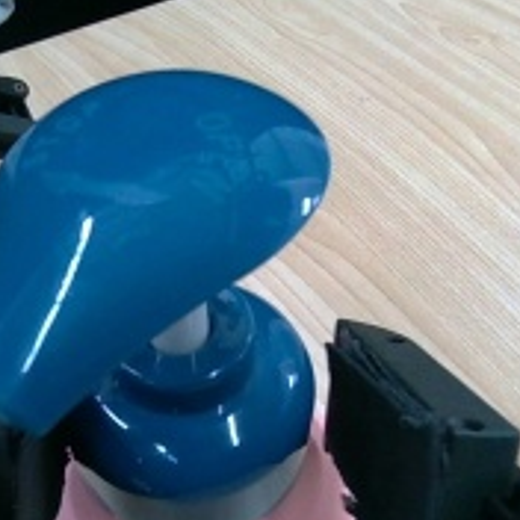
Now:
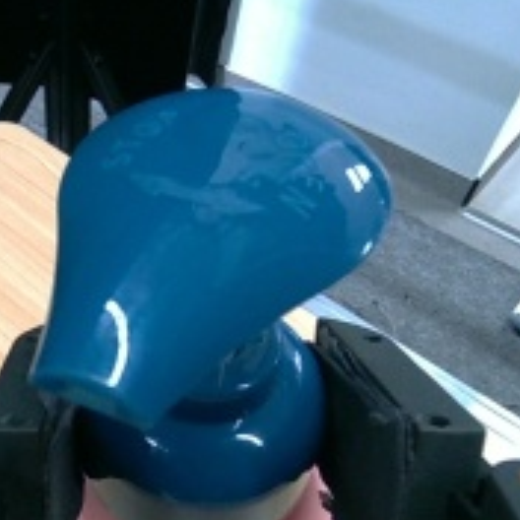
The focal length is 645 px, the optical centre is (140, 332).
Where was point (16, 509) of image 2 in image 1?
on the gripper
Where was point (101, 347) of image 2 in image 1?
moved
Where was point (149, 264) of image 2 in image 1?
moved
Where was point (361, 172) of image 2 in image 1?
moved
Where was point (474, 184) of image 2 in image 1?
out of view
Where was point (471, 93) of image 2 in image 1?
out of view
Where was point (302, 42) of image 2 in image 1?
out of view
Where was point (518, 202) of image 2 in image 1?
out of view
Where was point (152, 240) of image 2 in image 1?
moved
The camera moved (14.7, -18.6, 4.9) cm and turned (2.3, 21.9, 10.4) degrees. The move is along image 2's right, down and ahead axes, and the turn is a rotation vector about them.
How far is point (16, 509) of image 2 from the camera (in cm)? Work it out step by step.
Match in image 1: it moves with the camera, so can't triangulate
Depth ≈ 7.5 cm
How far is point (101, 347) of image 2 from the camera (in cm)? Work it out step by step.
Match in image 1: it moved, so can't triangulate
Depth ≈ 5.9 cm
